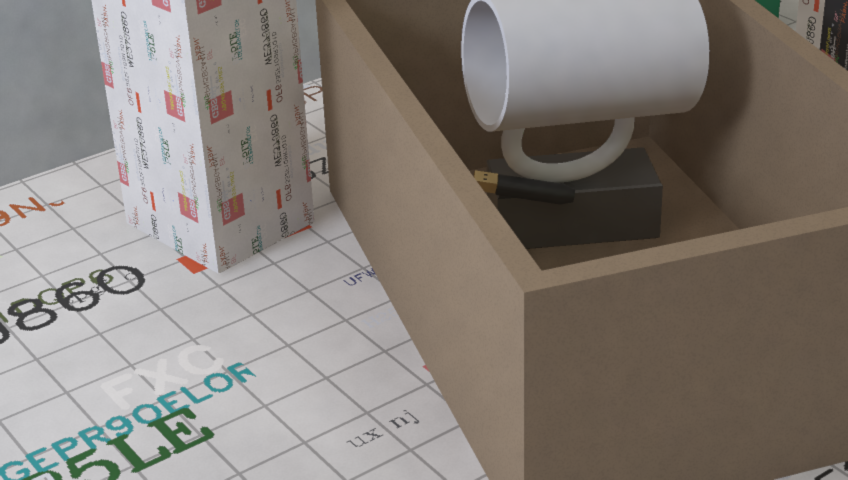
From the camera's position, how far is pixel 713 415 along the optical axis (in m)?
0.61

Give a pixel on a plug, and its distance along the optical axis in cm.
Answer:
(525, 188), 76.5 cm

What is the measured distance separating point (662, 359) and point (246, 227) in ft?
0.91

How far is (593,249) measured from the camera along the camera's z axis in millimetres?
790

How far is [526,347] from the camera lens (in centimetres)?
56.2

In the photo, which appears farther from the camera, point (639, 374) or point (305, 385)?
point (305, 385)

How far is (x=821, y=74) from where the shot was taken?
692mm

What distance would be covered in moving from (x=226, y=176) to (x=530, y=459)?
0.829ft

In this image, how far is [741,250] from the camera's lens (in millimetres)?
571

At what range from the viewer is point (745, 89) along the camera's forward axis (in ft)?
2.51

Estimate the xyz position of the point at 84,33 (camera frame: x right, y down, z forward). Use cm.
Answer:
(-25.8, -15.7, 117.0)

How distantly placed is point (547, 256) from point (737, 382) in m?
0.20

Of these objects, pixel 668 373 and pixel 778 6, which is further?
pixel 778 6

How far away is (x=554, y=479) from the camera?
23.60 inches

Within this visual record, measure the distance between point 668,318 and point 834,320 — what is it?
2.95 inches

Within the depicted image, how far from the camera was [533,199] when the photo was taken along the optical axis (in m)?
0.77

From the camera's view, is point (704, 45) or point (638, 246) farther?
point (638, 246)

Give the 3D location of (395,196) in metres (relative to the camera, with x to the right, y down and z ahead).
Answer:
(-0.013, -0.020, 0.709)
